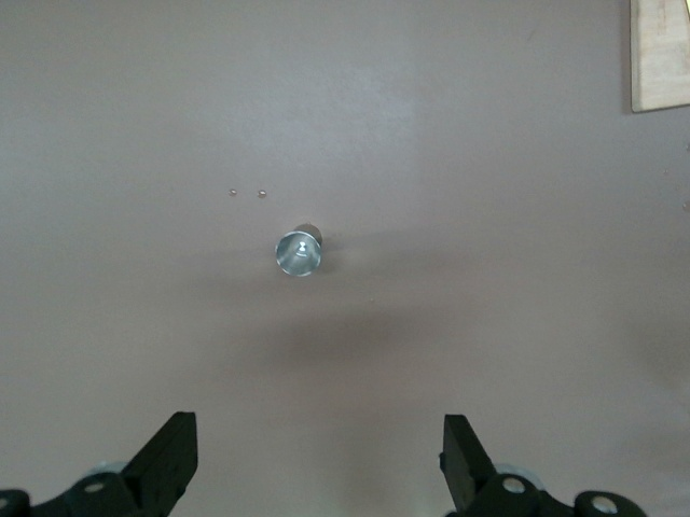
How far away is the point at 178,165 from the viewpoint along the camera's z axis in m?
0.528

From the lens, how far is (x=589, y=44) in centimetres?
51.5

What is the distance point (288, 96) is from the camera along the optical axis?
0.517m

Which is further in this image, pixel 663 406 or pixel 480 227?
pixel 663 406

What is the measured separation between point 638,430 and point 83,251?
2.746 feet

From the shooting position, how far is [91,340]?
0.569 meters

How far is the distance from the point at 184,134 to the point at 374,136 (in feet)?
0.782

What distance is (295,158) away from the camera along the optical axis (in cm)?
53.2

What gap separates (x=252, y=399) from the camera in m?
0.596

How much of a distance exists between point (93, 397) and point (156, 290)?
18.8 cm

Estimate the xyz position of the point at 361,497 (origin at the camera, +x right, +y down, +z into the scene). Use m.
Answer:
(0.019, 0.359, 0.635)

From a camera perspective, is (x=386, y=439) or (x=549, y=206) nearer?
(x=549, y=206)

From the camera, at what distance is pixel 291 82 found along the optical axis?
0.514 metres

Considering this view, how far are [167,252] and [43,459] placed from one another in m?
0.366

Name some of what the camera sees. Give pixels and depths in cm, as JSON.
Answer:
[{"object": "metal jigger", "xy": [299, 251], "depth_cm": 44.2}]

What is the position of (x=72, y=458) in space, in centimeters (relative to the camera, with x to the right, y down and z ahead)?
(-40.3, 28.5, 60.3)

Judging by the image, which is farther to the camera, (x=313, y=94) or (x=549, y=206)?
(x=549, y=206)

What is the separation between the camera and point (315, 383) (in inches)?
23.41
